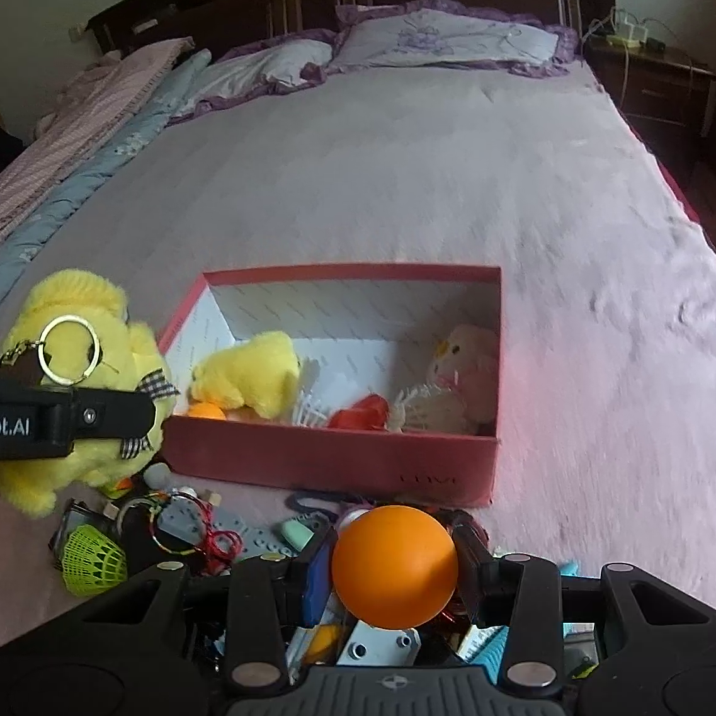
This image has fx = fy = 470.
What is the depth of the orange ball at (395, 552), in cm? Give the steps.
Real size ≈ 3.4 cm
Endpoints: (395, 505), (395, 629)
Size in pixels = 629 − 505 = 124 px
Depth = focal length × real size / size in pixels = 470 × 3.4 / 124 = 12.9 cm
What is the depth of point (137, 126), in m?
1.04
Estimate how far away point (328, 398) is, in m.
0.36
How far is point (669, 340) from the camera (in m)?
0.41
